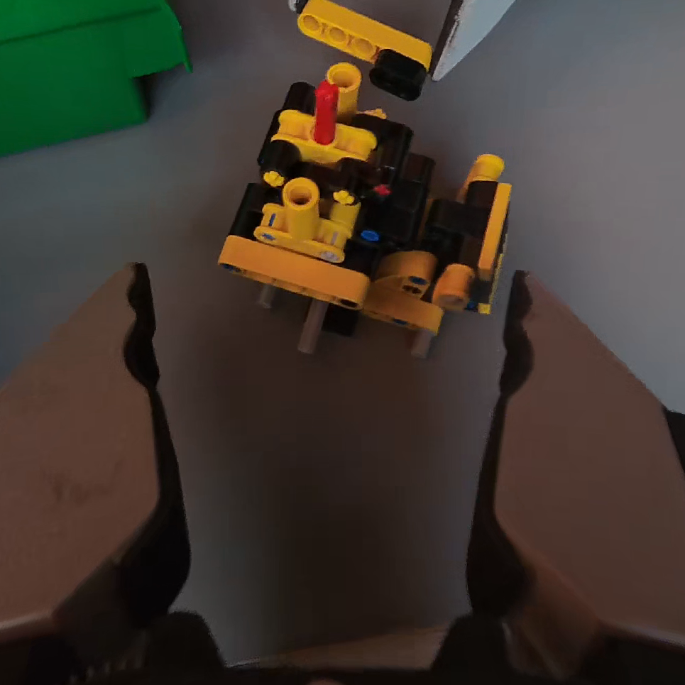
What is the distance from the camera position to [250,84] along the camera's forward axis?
0.19m

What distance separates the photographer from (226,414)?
0.546 feet

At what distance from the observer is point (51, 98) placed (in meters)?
0.16

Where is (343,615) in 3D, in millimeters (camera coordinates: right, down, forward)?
(0, 72, 156)

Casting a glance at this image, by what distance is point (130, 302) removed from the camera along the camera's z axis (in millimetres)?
112

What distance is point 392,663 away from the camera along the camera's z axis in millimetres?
153

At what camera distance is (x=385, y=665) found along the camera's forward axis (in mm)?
153

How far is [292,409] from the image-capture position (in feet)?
0.55

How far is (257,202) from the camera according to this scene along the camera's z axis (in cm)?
13.7

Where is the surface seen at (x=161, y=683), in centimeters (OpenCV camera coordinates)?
(-1.7, 3.1, 5.3)

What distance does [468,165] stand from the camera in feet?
0.62
